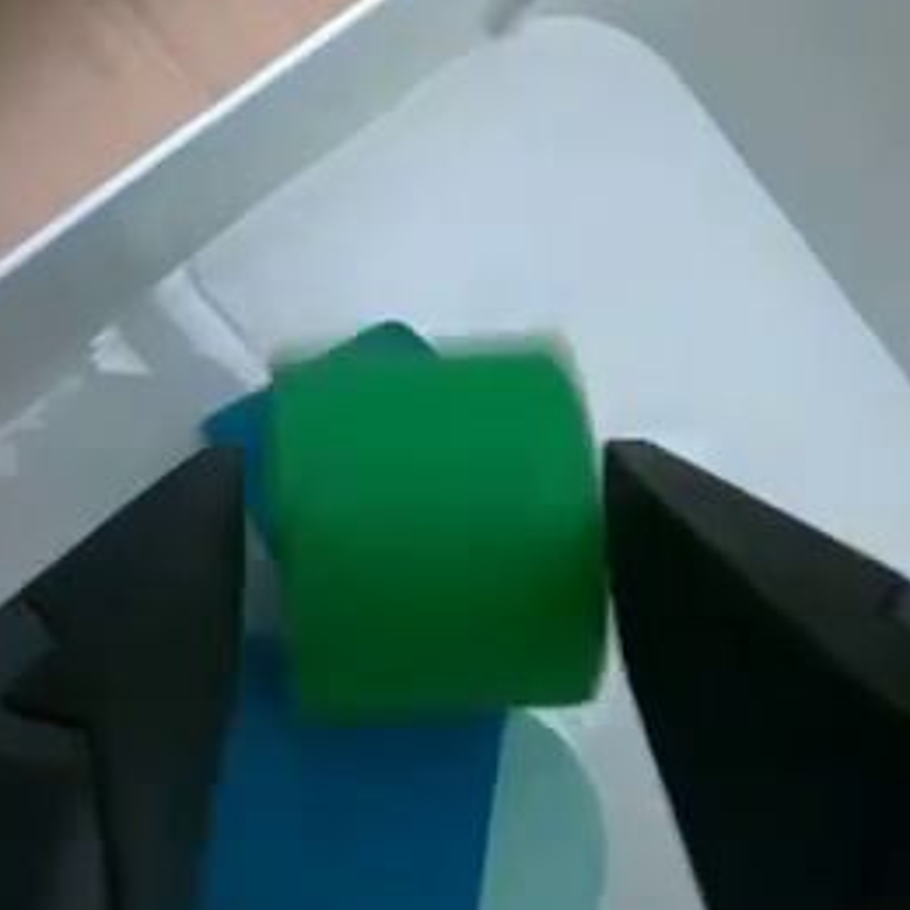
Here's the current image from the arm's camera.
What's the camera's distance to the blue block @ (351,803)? 115mm
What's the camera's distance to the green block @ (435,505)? 95mm
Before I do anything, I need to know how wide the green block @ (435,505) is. 28mm
